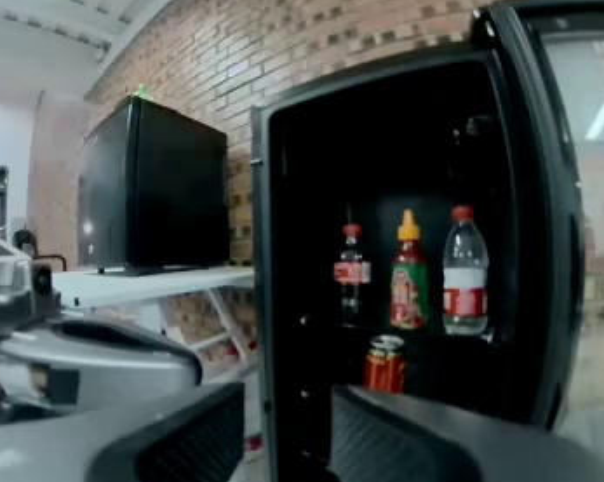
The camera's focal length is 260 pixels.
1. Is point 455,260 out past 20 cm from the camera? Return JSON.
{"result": true}
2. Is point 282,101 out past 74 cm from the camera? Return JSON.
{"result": false}
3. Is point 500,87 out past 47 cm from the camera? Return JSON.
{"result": false}
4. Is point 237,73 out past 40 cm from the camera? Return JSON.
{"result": true}
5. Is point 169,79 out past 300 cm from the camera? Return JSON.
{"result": false}
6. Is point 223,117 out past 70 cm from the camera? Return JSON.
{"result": true}
